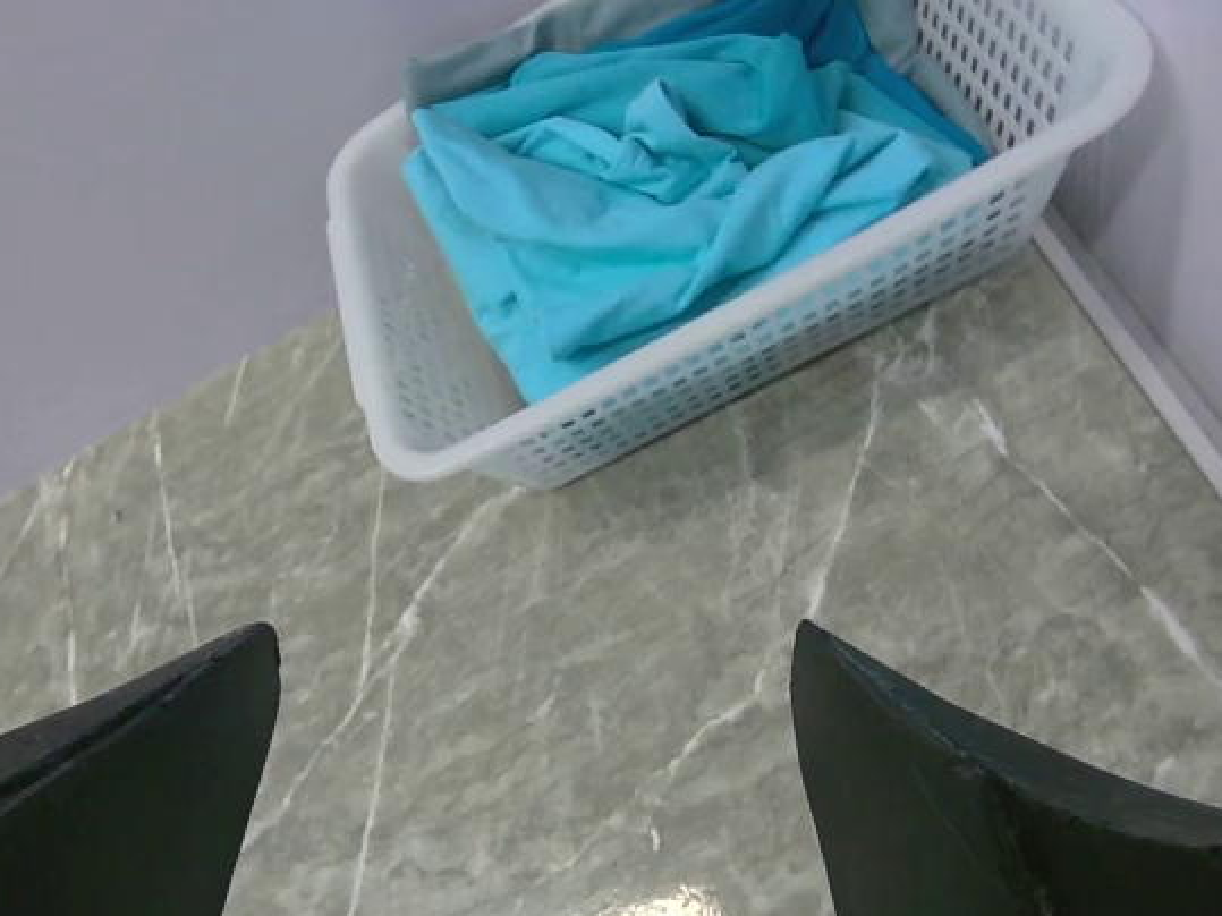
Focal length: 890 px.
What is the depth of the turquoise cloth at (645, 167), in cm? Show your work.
Actual size ≈ 21.8 cm
Edges: (453, 268), (843, 64)
Apparent size = √((843 - 453)² + (268 - 64)²) = 440 px
Depth = focal length × actual size / apparent size = 890 × 21.8 / 440 = 44.1 cm
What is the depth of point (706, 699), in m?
0.40
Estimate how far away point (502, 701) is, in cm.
45.0
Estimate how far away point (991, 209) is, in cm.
35.9
